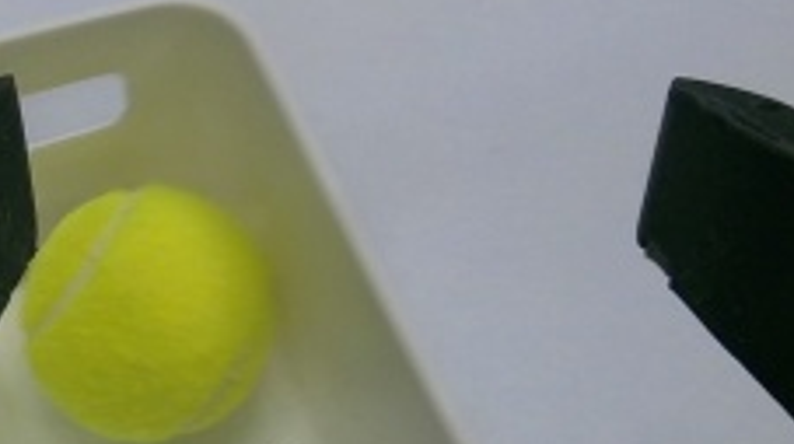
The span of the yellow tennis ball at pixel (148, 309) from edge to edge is 6.3 cm.
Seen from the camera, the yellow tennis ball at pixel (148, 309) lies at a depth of 18.1 cm.
